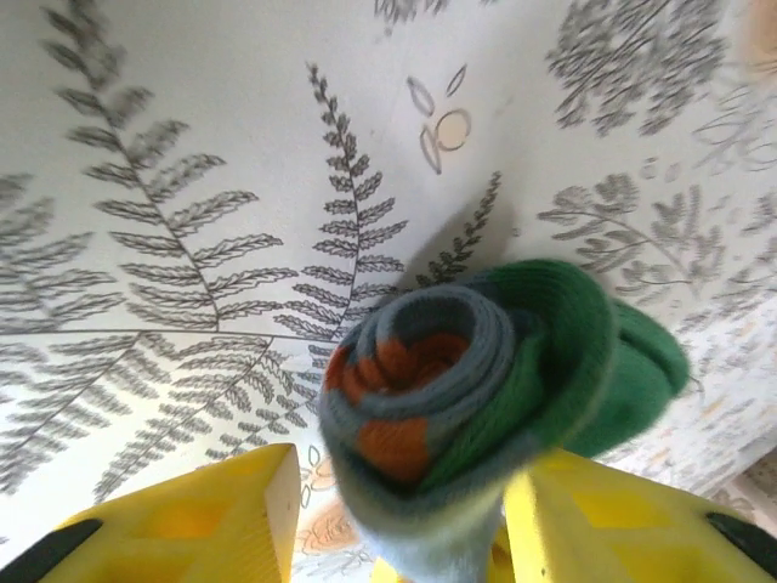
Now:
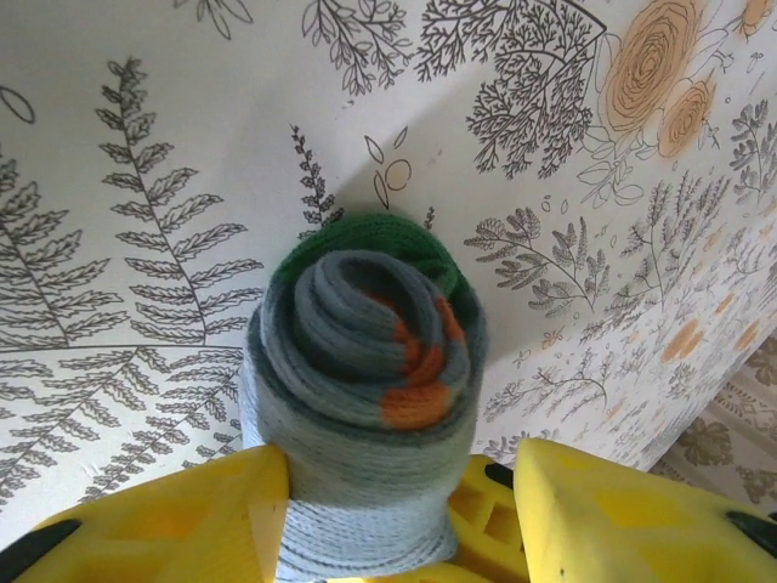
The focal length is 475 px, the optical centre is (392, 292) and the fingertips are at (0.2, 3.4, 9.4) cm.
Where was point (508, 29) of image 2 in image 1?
out of view
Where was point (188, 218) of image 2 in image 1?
[183, 184]
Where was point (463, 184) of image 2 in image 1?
[539, 142]
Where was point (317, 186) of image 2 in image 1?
[346, 144]
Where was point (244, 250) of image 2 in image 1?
[257, 224]
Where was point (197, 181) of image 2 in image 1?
[188, 138]
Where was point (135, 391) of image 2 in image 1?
[143, 378]
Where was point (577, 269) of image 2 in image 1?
[682, 249]
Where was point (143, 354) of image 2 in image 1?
[148, 339]
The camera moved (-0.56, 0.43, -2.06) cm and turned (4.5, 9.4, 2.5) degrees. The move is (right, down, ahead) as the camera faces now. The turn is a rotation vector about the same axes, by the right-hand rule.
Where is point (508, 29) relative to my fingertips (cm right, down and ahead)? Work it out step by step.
Match in image 1: out of view, so can't triangulate
Depth by eye ≈ 10.3 cm
Right of the camera = (x - centre x) * depth / focal length = (508 - 392) * 10.3 / 475 = 2.5 cm
Down from the camera = (y - centre y) * depth / focal length = (29 - 292) * 10.3 / 475 = -5.7 cm
Offset = (right, down, depth) - fingertips = (2.5, -5.7, 10.3) - (0.2, 3.4, 9.4) = (2.3, -9.1, 0.9) cm
If I closed now, would that point be between the fingertips? no
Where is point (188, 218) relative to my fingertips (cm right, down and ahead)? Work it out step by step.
Match in image 1: (183, 184)
Lens distortion: small
Corrected for the turn = (183, 184) rotated by (-4.5, -9.4, -2.5) degrees = (82, 226)
Shift in x = 82 - 188 = -106 px
Pixels from centre = 82 - 392 = -310 px
Depth = (focal length * move right - pixels from centre * move ahead) / shift = (475 * (-0.56) - (-310) * (-2.06)) / (-106) = (-266 - 638.6) / (-106) = -904.6 / (-106) = 8.5 cm
Right of the camera = (x - centre x) * depth / focal length = (188 - 392) * 8.5 / 475 = -3.7 cm
Down from the camera = (y - centre y) * depth / focal length = (218 - 292) * 8.5 / 475 = -1.3 cm
Offset = (right, down, depth) - fingertips = (-3.7, -1.3, 8.5) - (0.2, 3.4, 9.4) = (-3.9, -4.7, -0.9) cm
If I closed now, would that point be between the fingertips? no
